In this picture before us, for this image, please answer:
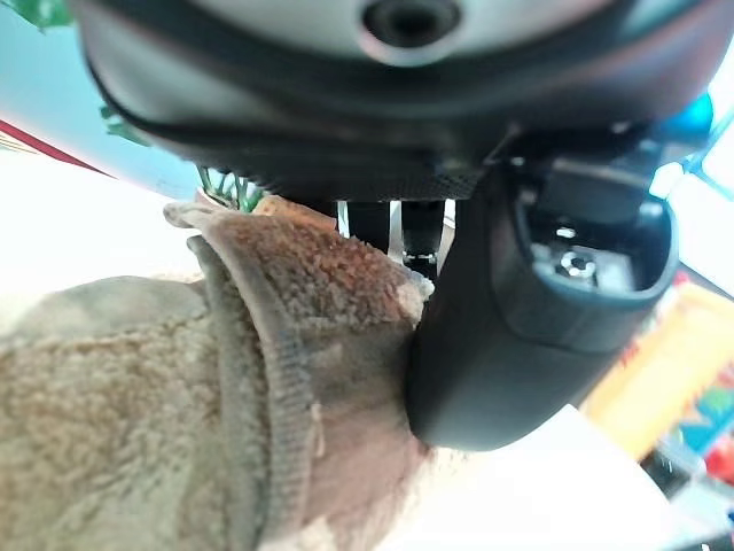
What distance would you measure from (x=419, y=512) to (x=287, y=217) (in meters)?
0.093

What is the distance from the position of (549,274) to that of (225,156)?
0.190 ft

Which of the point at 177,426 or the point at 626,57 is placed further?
the point at 177,426

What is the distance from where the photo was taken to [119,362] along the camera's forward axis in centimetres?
6.9

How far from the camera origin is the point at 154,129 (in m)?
0.058

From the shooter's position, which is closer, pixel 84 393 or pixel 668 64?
pixel 668 64

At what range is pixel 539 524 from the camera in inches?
6.82

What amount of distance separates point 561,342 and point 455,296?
20 mm

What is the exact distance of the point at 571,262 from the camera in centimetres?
5.3

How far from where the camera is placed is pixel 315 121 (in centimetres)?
5.3

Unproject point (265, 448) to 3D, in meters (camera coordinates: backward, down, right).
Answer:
(-0.069, 0.031, -0.023)

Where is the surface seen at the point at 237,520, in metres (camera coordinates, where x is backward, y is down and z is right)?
(-0.067, 0.044, -0.028)

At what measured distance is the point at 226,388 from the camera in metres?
0.071

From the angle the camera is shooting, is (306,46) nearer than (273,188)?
Yes

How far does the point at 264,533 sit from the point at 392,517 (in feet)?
0.134

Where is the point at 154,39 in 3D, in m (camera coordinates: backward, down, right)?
(-0.044, -0.032, -0.029)

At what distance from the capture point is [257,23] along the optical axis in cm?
4.2

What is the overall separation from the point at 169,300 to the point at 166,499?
0.130 feet

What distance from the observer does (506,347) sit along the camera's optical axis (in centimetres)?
6.0

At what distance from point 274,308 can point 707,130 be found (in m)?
0.083

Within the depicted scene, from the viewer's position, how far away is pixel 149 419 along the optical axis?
0.068 metres
